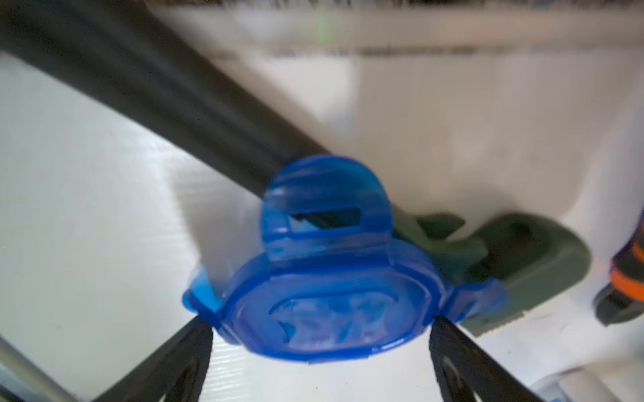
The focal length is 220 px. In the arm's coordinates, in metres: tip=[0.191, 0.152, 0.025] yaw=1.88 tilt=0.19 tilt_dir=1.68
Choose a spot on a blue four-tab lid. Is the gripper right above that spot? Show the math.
Blue four-tab lid: at (324, 312)
Going straight down, the gripper lands at: (321, 327)
Error right in the image ≈ 0.000 m
Error up in the image ≈ 0.018 m
Image right, in the arm's axes = (cos(yaw), sin(yaw)) = (cos(1.88), sin(1.88)) = (-0.304, 0.953)
Image up, in the arm's axes = (-sin(yaw), cos(yaw)) = (-0.953, -0.304)
Move = error right * image right + error up * image up = 0.000 * (-0.304, 0.953) + 0.018 * (-0.953, -0.304) = (-0.017, -0.005) m
New position = tip + move = (0.191, 0.152) + (-0.017, -0.005) = (0.174, 0.147) m
Length of the move = sqrt((-0.017)^2 + (-0.005)^2) = 0.018 m
Lined up (within 0.02 m)? 0.018 < 0.02, so yes
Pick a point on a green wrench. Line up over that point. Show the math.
Green wrench: at (522, 271)
Going straight down, the gripper lands at: (321, 327)
Error right in the image ≈ 0.076 m
Error up in the image ≈ 0.027 m
Image right, in the arm's axes = (cos(yaw), sin(yaw)) = (cos(1.88), sin(1.88)) = (-0.304, 0.953)
Image up, in the arm's axes = (-sin(yaw), cos(yaw)) = (-0.953, -0.304)
Move = error right * image right + error up * image up = 0.076 * (-0.304, 0.953) + 0.027 * (-0.953, -0.304) = (-0.049, 0.064) m
New position = tip + move = (0.191, 0.152) + (-0.049, 0.064) = (0.142, 0.216) m
Length of the move = sqrt((-0.049)^2 + 0.064^2) = 0.081 m
Lined up to begin with (within 0.02 m)? 0.081 >= 0.02, so no
